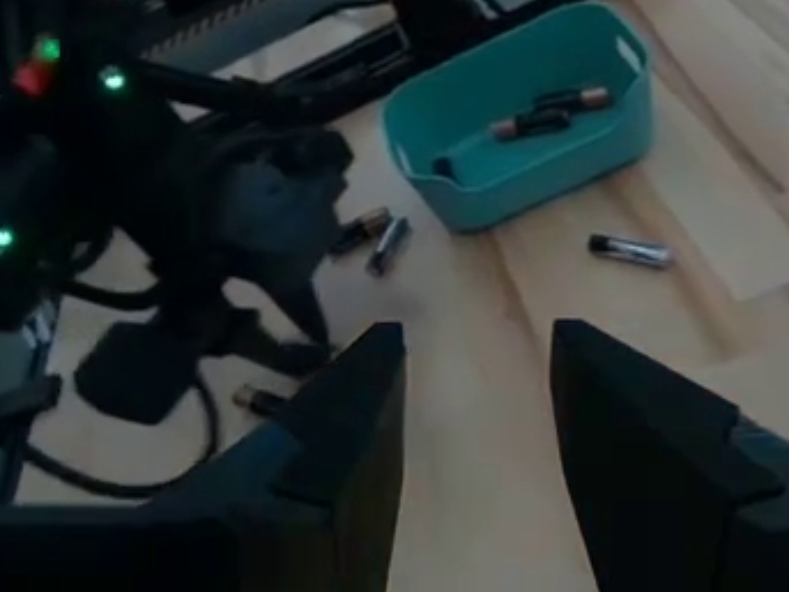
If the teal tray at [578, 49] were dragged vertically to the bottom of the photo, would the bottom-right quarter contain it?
Yes
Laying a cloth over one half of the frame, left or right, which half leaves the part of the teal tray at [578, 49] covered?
Right
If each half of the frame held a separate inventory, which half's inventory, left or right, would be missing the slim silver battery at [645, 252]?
Left
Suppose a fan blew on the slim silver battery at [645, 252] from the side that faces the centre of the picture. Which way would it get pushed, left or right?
Right
